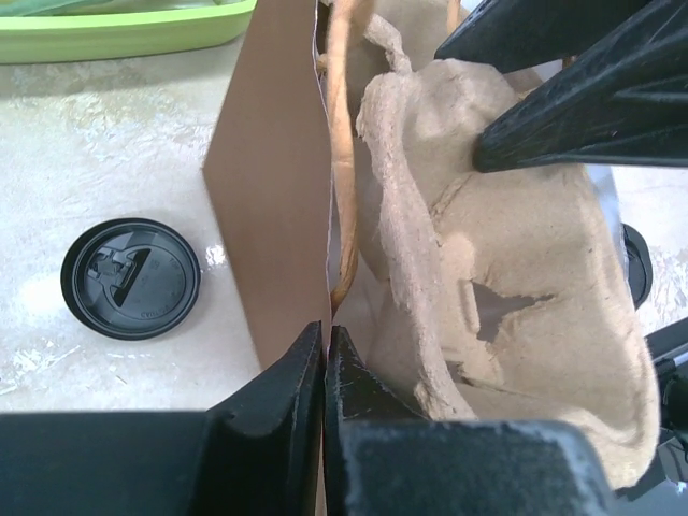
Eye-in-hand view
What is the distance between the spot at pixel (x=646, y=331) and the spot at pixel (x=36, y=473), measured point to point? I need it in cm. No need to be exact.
65 centimeters
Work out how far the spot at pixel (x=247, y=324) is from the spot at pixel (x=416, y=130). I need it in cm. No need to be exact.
They're about 29 centimeters apart.
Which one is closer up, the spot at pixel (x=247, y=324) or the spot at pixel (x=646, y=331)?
The spot at pixel (x=247, y=324), by the look of it.
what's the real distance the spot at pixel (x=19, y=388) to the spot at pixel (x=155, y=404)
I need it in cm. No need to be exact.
About 10 centimeters apart.
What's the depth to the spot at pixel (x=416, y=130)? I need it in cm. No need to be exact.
Approximately 11 centimeters.
